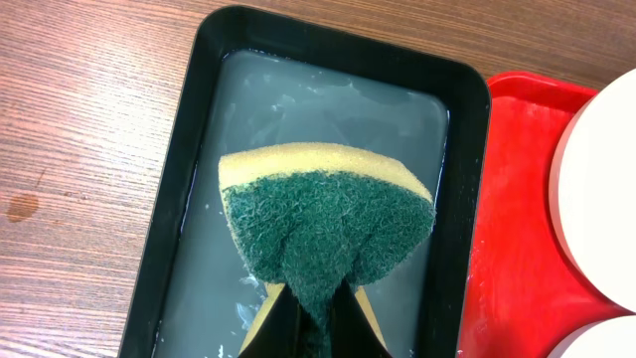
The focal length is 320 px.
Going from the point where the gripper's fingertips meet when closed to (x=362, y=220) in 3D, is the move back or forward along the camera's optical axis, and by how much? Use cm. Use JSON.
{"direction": "back", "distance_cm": 1.8}

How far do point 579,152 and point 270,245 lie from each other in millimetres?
268

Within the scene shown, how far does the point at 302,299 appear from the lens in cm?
7.9

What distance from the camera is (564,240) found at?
23.6cm

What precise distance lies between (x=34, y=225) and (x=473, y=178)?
28.3 centimetres

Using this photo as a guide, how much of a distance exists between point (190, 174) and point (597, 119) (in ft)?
0.97

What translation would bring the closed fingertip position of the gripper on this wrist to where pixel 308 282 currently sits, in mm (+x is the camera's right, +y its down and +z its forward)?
(-1, -9, -17)

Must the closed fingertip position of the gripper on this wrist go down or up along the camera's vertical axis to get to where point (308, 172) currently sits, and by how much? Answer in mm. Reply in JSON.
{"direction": "up", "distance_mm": 35}

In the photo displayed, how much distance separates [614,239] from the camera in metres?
0.24

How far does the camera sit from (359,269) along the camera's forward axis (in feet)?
0.28

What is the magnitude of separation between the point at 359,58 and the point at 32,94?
0.717ft

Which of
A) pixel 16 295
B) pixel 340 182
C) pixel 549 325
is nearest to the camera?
pixel 340 182

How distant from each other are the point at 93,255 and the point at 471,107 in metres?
0.27

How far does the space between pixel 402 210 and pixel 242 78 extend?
0.18 m

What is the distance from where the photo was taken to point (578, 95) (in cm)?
24.4

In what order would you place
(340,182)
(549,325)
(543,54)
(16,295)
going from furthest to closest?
(543,54), (549,325), (16,295), (340,182)

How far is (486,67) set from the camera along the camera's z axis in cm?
25.6

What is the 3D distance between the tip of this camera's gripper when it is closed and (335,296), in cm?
1.7

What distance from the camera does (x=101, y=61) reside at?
0.22m

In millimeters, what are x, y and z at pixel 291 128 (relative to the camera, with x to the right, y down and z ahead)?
(-19, -36, 228)

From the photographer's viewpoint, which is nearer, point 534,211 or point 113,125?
point 113,125

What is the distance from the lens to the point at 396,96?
0.787 feet

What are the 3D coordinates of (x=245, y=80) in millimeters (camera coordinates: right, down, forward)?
(-51, -70, 227)

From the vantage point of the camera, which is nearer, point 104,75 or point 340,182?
point 340,182

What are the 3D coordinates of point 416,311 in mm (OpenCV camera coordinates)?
(69, 93, 227)

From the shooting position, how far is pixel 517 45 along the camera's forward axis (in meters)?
0.26
